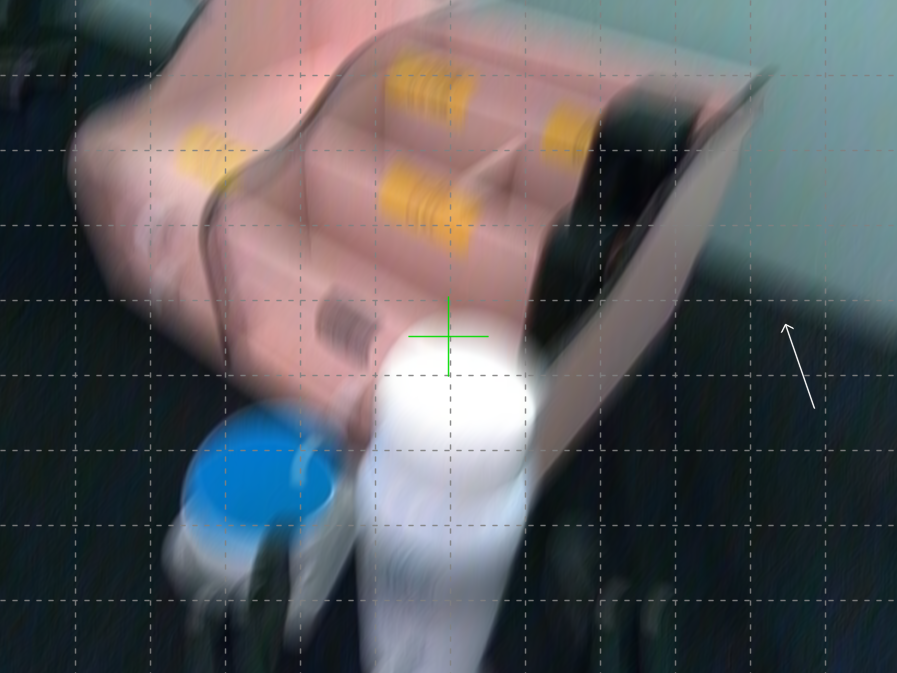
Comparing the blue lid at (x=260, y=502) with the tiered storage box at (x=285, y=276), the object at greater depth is the tiered storage box.
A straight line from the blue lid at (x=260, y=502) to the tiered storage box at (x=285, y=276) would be 10.1 cm long.
